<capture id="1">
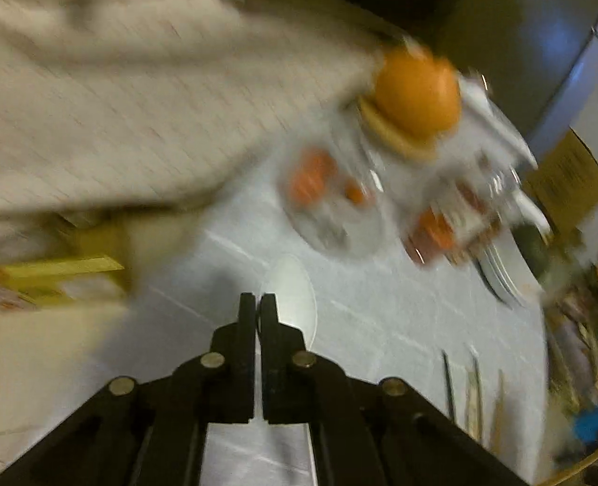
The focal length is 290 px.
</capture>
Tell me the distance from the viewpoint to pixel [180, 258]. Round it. The z-distance from the camera to pixel [180, 258] is 22 cm.
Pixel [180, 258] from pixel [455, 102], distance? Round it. The estimated distance from pixel [455, 102] to pixel [180, 258] is 25 cm.
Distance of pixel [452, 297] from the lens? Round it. The depth of pixel [452, 297] is 34 cm.
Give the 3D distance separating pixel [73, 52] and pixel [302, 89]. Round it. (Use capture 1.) The straight-line distance between pixel [73, 52] and pixel [302, 89] is 35 cm.
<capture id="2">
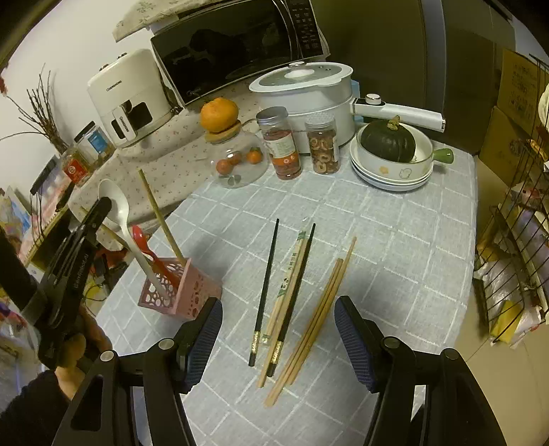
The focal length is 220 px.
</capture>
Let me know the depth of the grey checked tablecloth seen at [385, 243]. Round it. The photo places the grey checked tablecloth seen at [385, 243] at a depth of 31 cm.
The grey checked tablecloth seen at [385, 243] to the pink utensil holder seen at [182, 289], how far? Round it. distance from the grey checked tablecloth seen at [385, 243] to the pink utensil holder seen at [182, 289] is roughly 30 cm
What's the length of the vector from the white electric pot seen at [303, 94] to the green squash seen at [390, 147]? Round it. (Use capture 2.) Measured in 3D, the distance from the white electric pot seen at [303, 94] to the green squash seen at [390, 147] is 18 cm.
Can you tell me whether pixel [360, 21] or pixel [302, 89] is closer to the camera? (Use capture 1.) Pixel [360, 21] and pixel [302, 89] differ in depth, and the closer of them is pixel [360, 21].
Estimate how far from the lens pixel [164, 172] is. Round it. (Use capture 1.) Pixel [164, 172] lies at roughly 36 cm from the camera.
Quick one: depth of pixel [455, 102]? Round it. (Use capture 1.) Measured from the camera, pixel [455, 102] is 18 cm away.
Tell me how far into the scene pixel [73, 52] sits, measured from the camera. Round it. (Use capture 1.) The z-distance from the camera to pixel [73, 52] is 18 cm.
